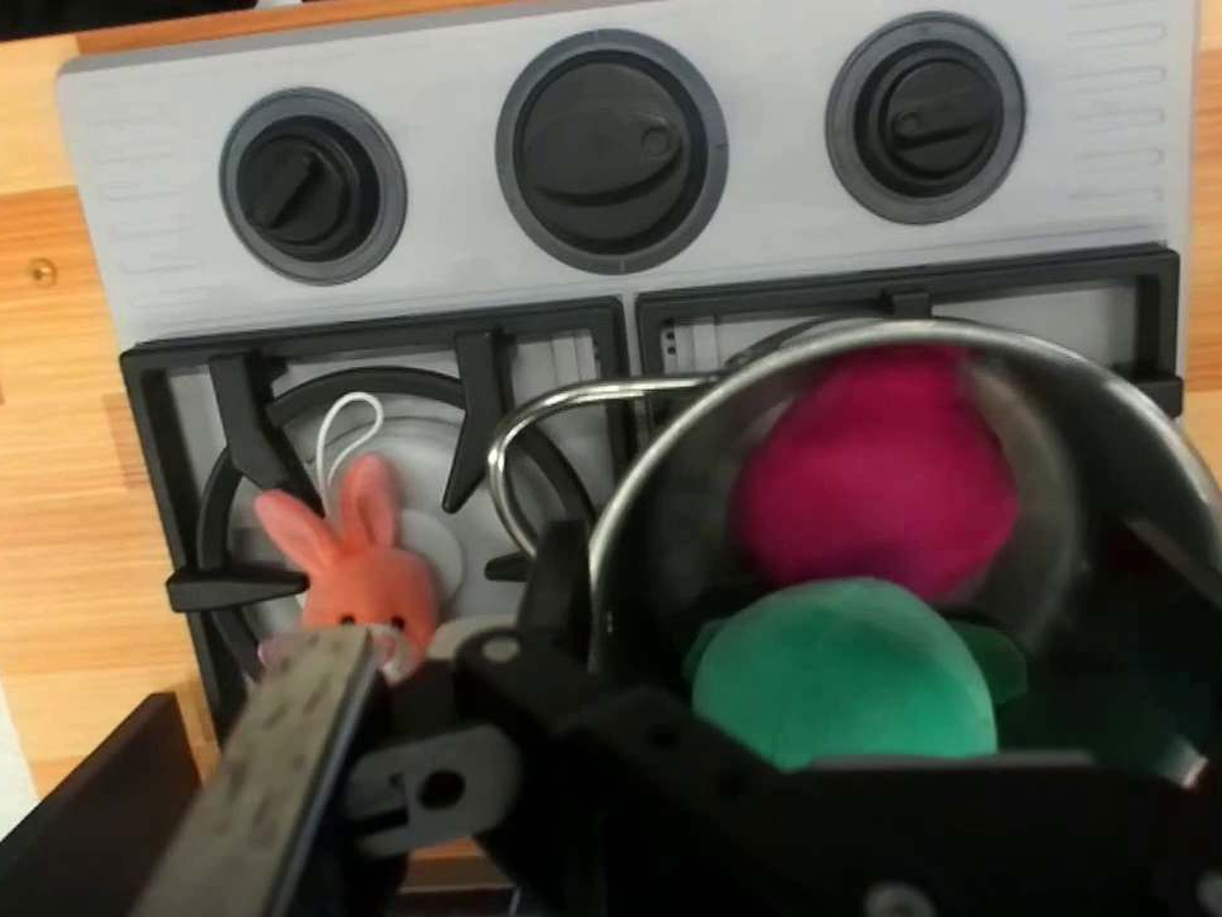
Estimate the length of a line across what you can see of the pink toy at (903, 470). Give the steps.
Actual size: about 5.7 cm
Endpoints: (751, 455), (1012, 481)
Apparent size = sqrt((1012 - 751)^2 + (481 - 455)^2) = 262 px
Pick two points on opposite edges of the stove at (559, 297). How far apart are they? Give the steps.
Actual size: about 28.9 cm
Endpoints: (130, 395), (1190, 154)
Apparent size = sqrt((1190 - 130)^2 + (395 - 154)^2) = 1087 px
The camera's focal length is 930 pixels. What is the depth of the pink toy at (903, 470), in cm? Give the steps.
Depth = focal length * actual size / apparent size = 930 * 5.7 / 262 = 20.2 cm
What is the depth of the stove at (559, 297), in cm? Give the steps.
Depth = focal length * actual size / apparent size = 930 * 28.9 / 1087 = 24.7 cm
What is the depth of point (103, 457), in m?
0.291
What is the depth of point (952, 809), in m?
0.089
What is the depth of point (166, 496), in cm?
27.0
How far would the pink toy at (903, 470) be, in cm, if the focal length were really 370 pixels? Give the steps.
Depth = focal length * actual size / apparent size = 370 * 5.7 / 262 = 8.0 cm
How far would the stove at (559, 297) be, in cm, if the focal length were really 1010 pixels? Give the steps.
Depth = focal length * actual size / apparent size = 1010 * 28.9 / 1087 = 26.9 cm
